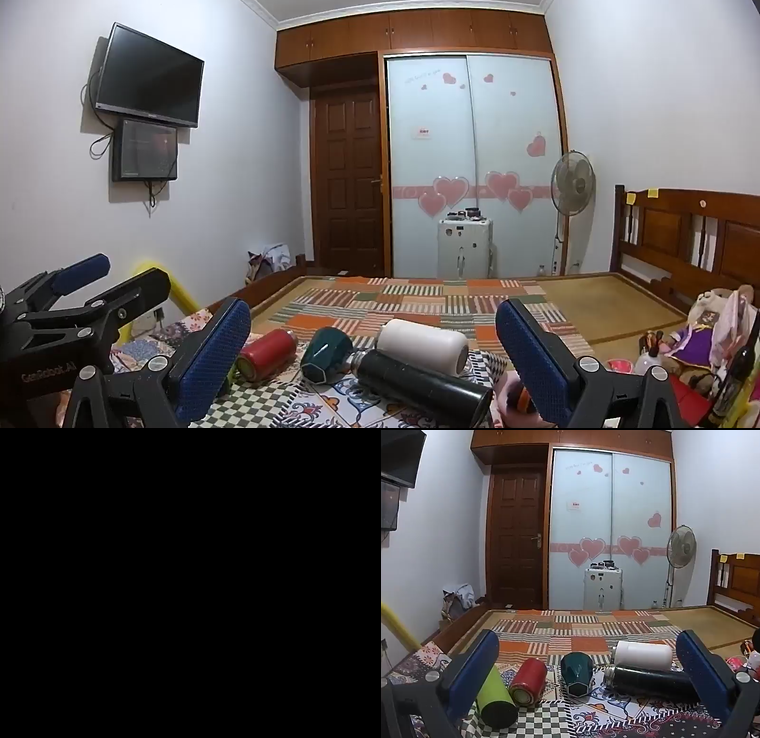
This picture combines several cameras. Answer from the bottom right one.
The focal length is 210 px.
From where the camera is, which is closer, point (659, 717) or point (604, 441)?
point (659, 717)

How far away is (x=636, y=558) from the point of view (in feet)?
7.806

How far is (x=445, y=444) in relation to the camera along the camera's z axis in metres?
1.456

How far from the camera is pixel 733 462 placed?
1.154 meters

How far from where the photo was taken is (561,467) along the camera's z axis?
217.9 centimetres

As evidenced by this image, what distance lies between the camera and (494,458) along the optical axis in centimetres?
242.0

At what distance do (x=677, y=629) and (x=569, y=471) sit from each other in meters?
1.985

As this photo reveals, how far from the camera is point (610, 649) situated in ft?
3.284

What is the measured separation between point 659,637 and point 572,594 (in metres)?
1.434

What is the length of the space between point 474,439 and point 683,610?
9.805 feet

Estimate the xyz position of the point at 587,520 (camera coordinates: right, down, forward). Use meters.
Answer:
(0.179, -0.703, 2.303)

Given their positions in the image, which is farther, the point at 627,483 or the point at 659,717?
the point at 627,483

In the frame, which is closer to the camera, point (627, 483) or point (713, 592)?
point (713, 592)

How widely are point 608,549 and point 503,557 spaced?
4.908 ft

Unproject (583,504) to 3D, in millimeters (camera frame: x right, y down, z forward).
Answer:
(137, -895, 2269)

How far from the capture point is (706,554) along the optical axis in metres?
1.751

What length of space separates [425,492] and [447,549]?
699mm

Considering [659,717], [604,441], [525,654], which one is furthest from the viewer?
[604,441]

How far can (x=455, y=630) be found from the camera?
37.66 inches

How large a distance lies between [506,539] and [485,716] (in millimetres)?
2833

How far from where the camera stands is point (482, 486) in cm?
268.5

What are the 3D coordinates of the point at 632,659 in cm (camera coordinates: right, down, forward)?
(13.4, 17.1, 44.1)

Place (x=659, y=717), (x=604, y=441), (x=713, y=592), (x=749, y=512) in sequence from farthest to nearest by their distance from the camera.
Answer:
1. (x=604, y=441)
2. (x=713, y=592)
3. (x=749, y=512)
4. (x=659, y=717)
